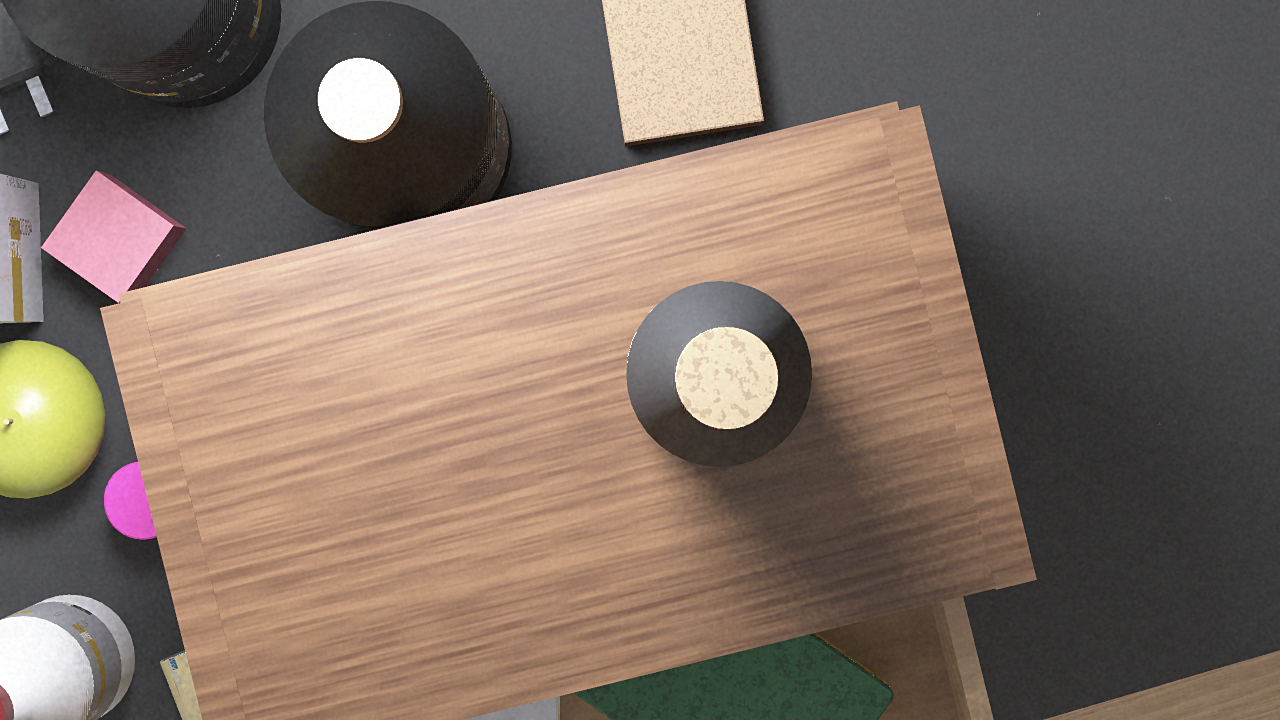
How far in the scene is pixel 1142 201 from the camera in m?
1.509

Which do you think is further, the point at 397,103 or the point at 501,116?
the point at 501,116

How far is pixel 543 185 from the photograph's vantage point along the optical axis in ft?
4.951

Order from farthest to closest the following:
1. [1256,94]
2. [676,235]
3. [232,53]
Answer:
1. [1256,94]
2. [232,53]
3. [676,235]

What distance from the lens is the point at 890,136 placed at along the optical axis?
119.1cm

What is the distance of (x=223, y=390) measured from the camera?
1192 mm

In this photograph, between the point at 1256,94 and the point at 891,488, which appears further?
the point at 1256,94

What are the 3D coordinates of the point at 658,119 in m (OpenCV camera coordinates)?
(0.008, -0.109, 1.478)

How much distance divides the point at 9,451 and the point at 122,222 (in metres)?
0.114

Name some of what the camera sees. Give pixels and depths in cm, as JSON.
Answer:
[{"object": "bottle", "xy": [719, 373], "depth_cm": 96.1}]

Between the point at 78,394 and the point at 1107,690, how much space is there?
48.9cm

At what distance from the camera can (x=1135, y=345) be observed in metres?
1.510

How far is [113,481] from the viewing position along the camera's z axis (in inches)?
57.96

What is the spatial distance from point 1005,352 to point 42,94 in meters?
0.458

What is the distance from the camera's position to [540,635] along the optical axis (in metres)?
1.193

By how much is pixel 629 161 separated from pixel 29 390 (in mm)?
292

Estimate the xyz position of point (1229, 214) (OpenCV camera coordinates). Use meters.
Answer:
(0.272, -0.067, 1.509)

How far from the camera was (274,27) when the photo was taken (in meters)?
1.489
